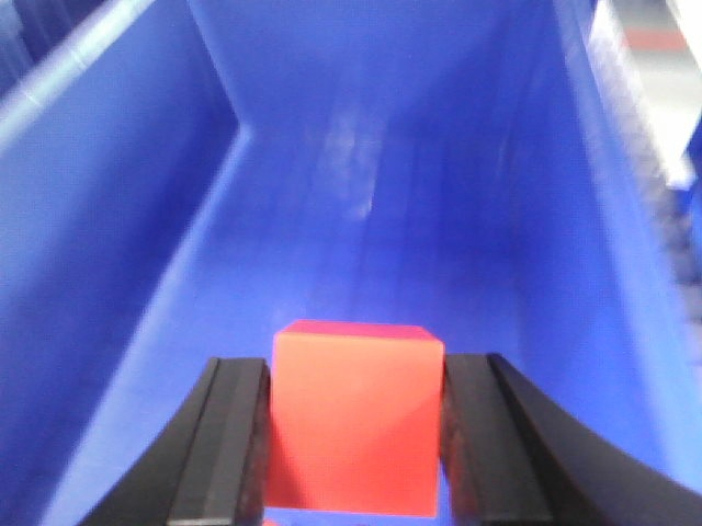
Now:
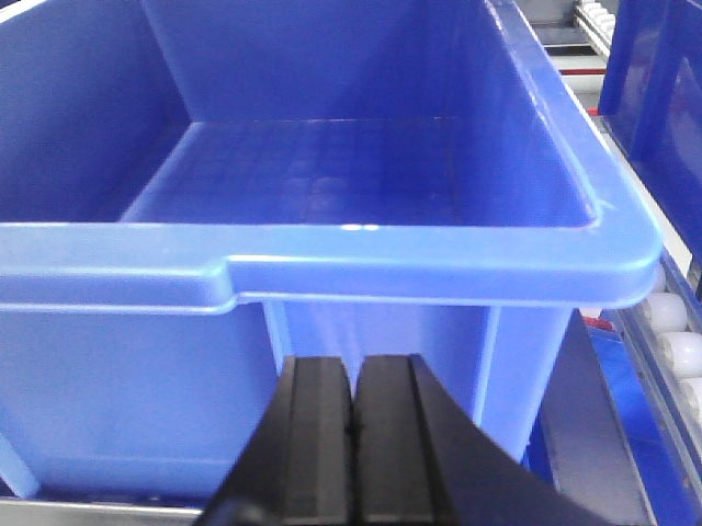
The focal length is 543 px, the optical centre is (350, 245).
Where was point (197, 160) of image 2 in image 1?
[248, 185]
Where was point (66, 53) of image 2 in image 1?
[115, 101]
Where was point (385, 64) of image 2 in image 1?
[453, 87]
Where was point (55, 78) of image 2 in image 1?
[105, 134]
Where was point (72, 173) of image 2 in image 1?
[125, 227]
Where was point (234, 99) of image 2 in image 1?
[286, 110]
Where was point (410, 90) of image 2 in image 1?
[478, 115]
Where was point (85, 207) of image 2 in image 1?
[137, 256]
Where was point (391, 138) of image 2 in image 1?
[452, 171]
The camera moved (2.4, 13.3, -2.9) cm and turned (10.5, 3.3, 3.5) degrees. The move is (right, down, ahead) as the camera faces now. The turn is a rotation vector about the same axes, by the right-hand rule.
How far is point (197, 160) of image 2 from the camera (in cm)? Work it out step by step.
Match in image 1: (248, 185)
Lens distortion: small
With the camera's turn undone = (248, 185) rotated by (-10.5, -3.3, -3.5) degrees = (215, 292)
Parallax in y = 292 - 160 = 132 px
Pixels from centre = 292 - 245 = 47 px
Depth = (focal length · move down - pixels from centre · move ahead) / parallax = (543 · 13.3 - 47 · (-2.9)) / 132 = (7221.9 - (-136.3)) / 132 = 7358.2 / 132 = 55.7 cm
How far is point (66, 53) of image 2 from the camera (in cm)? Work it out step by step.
Match in image 1: (115, 101)
Lens distortion: small
With the camera's turn undone = (115, 101) rotated by (-10.5, -3.3, -3.5) degrees = (79, 217)
Parallax in y = 217 - 53 = 164 px
Pixels from centre = 217 - 245 = -28 px
Depth = (focal length · move down - pixels from centre · move ahead) / parallax = (543 · 13.3 - (-28) · (-2.9)) / 164 = (7221.9 - 81.2) / 164 = 7140.7 / 164 = 43.5 cm
